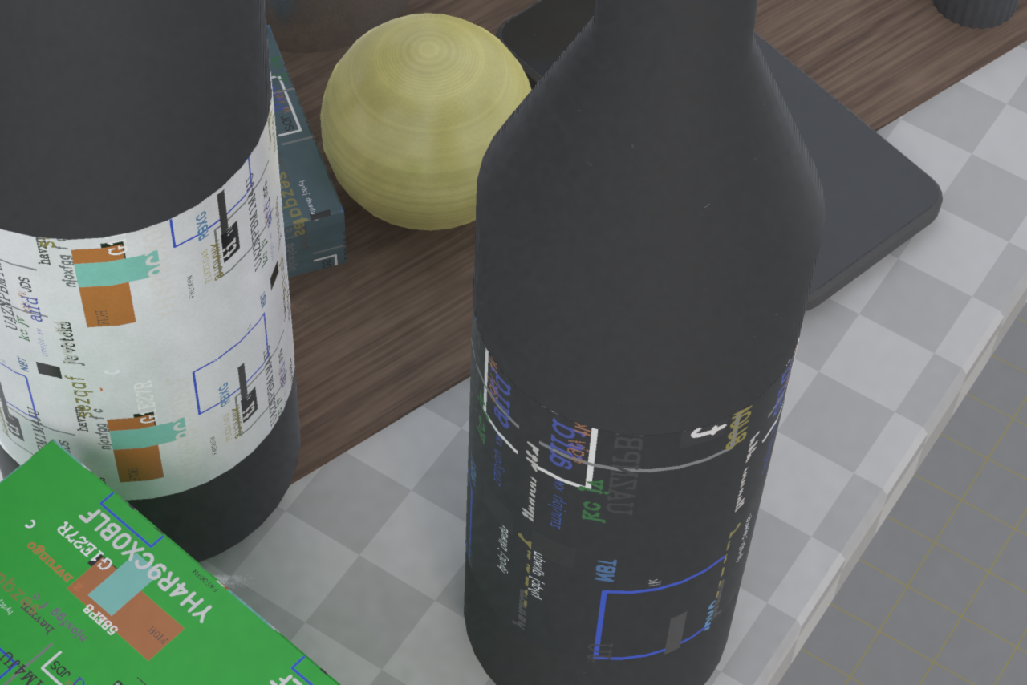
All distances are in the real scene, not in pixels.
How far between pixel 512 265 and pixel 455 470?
0.657ft

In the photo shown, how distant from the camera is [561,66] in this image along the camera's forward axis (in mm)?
459

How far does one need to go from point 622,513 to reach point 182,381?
122 millimetres

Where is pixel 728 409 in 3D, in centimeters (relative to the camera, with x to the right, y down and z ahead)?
(4.7, 1.5, 49.8)

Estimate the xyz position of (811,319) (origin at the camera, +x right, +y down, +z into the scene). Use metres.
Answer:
(0.093, -0.007, 0.702)

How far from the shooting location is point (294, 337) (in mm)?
690

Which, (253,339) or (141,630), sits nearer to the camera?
(141,630)

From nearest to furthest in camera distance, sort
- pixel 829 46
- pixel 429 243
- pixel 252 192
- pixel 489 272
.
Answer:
pixel 489 272 → pixel 252 192 → pixel 429 243 → pixel 829 46

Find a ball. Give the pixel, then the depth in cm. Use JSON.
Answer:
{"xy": [419, 117], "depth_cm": 66.4}

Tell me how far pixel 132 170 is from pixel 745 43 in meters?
0.145

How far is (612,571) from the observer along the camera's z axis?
54.7 centimetres

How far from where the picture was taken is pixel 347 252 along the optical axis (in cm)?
70.9

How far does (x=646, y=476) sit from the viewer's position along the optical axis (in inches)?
20.12

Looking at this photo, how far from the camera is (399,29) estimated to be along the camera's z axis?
0.678 m

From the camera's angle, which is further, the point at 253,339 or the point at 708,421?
the point at 253,339

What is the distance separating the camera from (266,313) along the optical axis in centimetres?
58.3

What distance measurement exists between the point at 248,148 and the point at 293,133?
174 millimetres

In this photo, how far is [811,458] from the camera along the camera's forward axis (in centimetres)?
67.3
